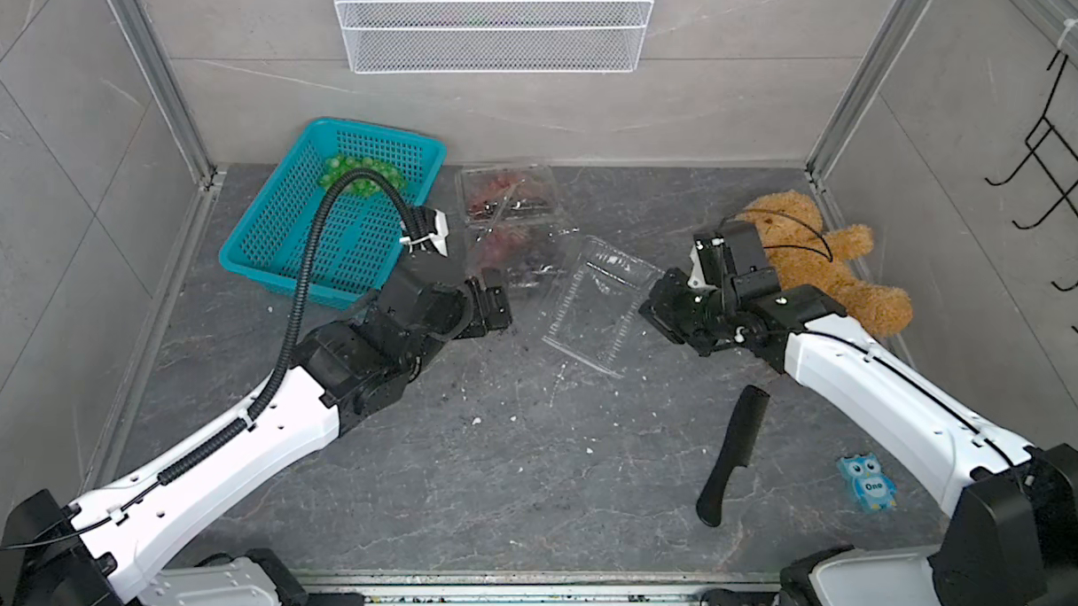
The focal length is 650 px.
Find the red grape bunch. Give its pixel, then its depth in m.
(513, 198), 1.084 m
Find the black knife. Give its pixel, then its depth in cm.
(708, 507), 84.0 cm
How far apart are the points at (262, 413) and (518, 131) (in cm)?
80.9
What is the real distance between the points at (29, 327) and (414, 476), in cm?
52.3
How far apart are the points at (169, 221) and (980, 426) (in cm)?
119.6
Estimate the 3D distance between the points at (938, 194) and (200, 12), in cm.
116.4
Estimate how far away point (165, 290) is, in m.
1.115
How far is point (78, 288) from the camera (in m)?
0.861
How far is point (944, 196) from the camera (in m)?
0.963
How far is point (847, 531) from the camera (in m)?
0.832
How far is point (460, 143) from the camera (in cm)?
124.9
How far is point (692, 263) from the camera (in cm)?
109.2
